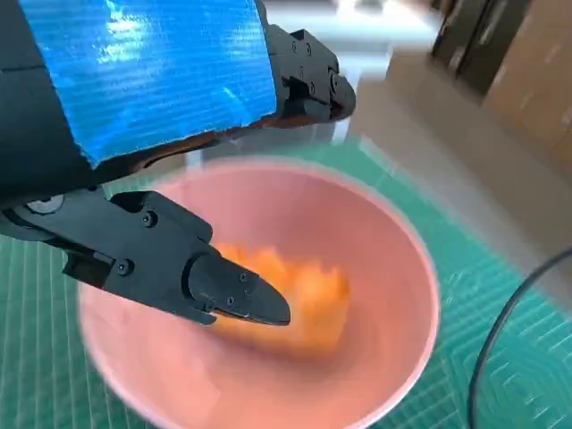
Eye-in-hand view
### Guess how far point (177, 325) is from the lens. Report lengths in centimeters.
About 20.1 centimeters

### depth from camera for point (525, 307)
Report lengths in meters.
About 0.303 meters

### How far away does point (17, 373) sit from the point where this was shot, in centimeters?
About 23.2 centimeters

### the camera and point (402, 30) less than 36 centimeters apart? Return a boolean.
False

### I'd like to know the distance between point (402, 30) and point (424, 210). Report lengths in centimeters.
About 55.4 centimeters

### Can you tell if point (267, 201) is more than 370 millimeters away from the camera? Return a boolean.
False

